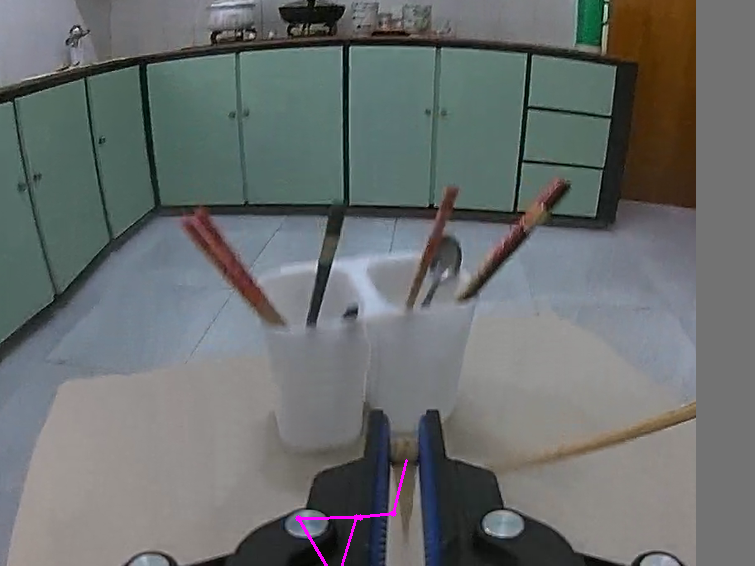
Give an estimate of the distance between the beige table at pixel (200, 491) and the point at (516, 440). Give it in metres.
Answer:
0.24
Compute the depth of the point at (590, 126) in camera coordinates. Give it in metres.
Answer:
1.85
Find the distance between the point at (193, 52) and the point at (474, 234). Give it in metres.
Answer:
1.43
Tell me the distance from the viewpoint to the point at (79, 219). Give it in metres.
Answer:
1.69
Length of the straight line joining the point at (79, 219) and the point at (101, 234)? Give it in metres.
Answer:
0.17
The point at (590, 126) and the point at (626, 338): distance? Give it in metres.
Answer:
0.98
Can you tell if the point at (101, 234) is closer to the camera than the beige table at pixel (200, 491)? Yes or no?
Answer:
No
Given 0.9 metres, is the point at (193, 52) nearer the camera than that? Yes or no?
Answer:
No
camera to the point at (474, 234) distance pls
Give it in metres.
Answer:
2.00
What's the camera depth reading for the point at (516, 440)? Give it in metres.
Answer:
0.37
